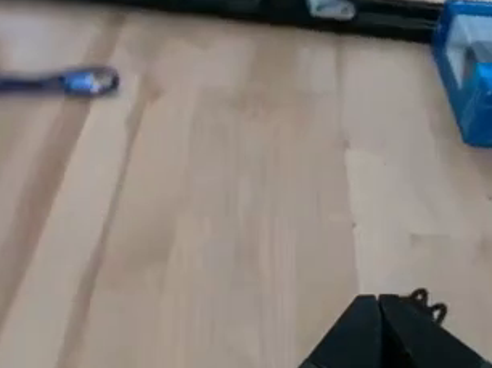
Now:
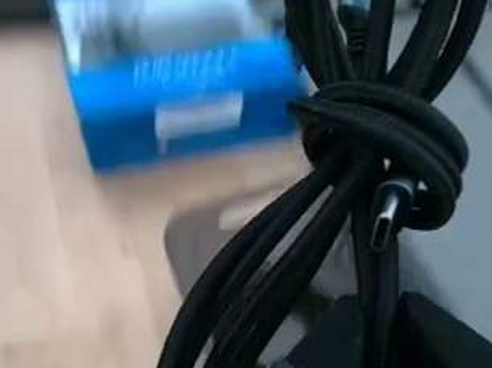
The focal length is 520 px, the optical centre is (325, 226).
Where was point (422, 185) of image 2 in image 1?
moved
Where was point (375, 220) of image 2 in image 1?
moved
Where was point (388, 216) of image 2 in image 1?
moved
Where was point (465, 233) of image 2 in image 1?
out of view
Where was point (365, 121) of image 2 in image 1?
out of view
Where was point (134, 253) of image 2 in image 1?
out of view
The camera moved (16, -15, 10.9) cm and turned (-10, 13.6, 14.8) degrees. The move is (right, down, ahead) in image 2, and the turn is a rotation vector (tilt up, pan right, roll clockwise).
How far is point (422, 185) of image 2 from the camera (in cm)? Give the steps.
Same point in image 1: it moved, so can't triangulate
Depth by eye: about 9.9 cm
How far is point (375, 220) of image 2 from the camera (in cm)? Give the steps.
Same point in image 1: it moved, so can't triangulate
Depth by eye: about 9.5 cm
